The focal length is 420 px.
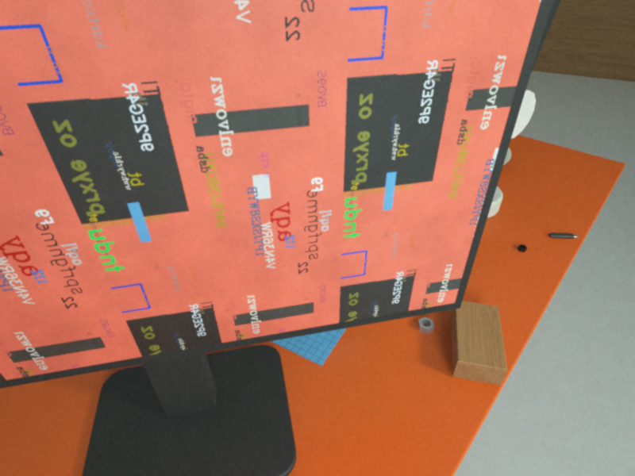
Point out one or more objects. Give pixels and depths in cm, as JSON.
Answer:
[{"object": "block", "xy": [478, 343], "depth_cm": 52.0}, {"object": "nut", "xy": [426, 322], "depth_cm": 58.4}, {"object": "plug", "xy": [562, 236], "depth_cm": 72.9}]

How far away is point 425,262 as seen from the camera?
0.388 metres

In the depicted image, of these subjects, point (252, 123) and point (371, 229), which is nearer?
point (252, 123)

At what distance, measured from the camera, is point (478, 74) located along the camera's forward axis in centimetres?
28.4

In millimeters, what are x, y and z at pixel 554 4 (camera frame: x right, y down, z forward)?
(337, -332, 592)

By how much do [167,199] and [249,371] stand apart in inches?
11.75

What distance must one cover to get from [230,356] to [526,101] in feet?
1.935

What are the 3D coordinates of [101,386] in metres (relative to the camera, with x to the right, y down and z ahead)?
(-0.263, 0.181, 0.507)

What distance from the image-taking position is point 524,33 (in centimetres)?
27.3

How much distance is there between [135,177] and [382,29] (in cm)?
18.5

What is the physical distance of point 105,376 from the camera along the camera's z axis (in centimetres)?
52.8

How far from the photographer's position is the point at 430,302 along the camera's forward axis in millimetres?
428

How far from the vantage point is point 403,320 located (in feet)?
1.948

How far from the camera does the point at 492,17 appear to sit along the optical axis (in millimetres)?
262

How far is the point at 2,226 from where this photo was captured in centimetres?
28.1

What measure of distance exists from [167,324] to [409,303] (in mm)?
233

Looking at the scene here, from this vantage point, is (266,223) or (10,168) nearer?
(10,168)

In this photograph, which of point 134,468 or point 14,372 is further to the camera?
point 134,468
